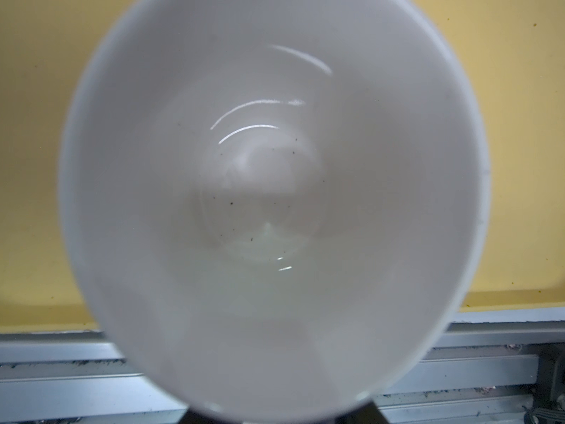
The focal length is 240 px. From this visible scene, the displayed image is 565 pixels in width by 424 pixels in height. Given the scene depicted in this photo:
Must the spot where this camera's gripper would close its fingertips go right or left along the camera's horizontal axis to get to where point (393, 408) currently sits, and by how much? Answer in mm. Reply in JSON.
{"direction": "right", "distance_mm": 76}

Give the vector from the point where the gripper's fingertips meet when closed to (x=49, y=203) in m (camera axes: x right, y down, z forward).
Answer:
(-0.111, -0.052, 0.019)

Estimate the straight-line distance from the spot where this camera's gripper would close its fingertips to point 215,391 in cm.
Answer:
4.4

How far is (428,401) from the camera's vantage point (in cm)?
17.0

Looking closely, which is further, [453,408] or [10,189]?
[453,408]

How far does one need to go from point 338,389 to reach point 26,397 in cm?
16.7

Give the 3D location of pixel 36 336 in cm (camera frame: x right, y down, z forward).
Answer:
(-12.8, 6.1, 12.5)

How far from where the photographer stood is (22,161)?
0.362ft

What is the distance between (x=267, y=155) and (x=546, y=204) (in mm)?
199

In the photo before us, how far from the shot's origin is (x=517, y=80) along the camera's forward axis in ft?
0.506

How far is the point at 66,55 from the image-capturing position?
0.110 metres

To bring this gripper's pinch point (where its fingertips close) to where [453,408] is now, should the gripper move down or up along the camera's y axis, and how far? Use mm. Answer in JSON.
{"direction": "down", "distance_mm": 82}

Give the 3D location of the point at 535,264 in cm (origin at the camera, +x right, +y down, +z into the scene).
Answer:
(17.9, 3.5, 16.9)

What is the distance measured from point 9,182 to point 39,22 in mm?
70

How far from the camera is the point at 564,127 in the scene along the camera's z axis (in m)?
0.164

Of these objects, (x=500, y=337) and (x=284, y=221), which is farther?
(x=500, y=337)

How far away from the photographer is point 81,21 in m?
0.109

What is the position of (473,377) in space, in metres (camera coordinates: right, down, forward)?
(0.138, 0.111, 0.174)

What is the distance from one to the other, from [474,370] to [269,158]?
0.203m

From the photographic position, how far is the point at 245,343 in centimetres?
7.2

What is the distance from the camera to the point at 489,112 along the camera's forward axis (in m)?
0.153

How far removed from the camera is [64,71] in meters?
0.110

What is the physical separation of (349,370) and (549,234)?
20.3 cm

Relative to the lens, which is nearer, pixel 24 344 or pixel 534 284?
pixel 24 344

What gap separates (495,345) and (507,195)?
4.05 inches
